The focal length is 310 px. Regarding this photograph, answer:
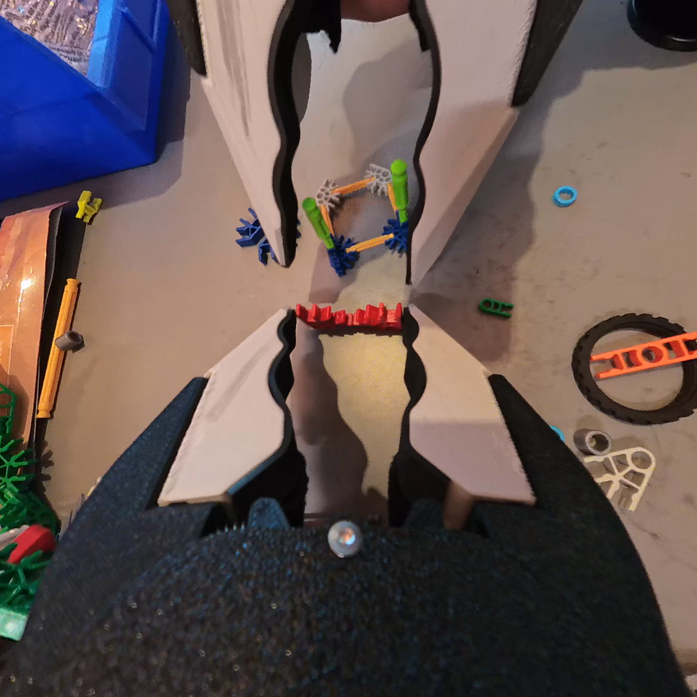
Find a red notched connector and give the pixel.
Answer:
(349,316)

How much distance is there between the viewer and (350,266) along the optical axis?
16.1 centimetres

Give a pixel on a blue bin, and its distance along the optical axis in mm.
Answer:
[66,107], 164 mm

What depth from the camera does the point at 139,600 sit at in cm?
4.6

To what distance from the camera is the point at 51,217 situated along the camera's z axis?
0.635ft

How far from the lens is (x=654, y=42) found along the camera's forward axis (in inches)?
5.90

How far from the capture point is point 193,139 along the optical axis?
8.17 inches

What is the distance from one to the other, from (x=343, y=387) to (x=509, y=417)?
3.36 inches

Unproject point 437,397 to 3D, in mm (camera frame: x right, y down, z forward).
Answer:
(25, 13, 84)

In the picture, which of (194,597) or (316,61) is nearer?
(194,597)

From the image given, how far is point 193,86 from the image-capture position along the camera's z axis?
8.58 inches

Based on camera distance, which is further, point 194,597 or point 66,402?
point 66,402

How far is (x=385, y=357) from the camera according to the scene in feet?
0.493

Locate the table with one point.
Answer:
(501, 175)

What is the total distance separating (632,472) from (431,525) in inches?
4.57

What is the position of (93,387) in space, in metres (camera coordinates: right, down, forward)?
(-0.149, 0.023, 0.183)

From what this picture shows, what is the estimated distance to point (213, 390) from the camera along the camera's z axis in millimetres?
88

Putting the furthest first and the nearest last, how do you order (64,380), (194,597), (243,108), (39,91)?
(64,380), (39,91), (243,108), (194,597)

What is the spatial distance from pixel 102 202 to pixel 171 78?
0.352 ft

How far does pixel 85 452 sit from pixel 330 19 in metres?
0.231
